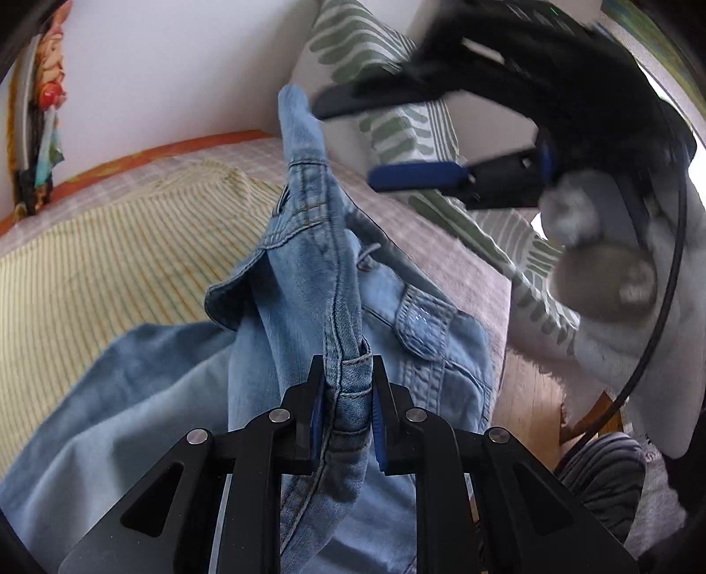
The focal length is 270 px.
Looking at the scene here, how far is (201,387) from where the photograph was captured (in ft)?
0.481

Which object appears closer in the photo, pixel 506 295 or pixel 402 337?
pixel 402 337

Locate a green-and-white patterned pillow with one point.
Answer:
(390, 115)

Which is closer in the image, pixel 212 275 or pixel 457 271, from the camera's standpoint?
pixel 212 275

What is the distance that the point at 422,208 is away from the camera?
0.486m

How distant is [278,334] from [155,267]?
205 millimetres

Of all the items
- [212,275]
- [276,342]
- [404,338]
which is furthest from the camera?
[212,275]

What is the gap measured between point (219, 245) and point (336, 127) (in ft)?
1.218

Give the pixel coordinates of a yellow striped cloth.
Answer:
[102, 265]

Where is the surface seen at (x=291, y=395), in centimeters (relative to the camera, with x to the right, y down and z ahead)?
(-2.0, 3.5, 8.4)

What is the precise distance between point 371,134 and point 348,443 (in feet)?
1.682

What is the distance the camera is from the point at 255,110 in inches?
21.08

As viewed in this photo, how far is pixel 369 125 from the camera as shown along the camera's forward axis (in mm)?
460

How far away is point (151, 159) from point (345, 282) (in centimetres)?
49.2

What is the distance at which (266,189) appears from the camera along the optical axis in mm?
401

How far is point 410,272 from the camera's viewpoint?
0.267 meters

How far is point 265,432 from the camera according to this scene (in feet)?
0.212

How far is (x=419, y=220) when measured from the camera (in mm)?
465

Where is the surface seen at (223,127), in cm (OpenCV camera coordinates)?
(-29.2, -36.5, 49.8)
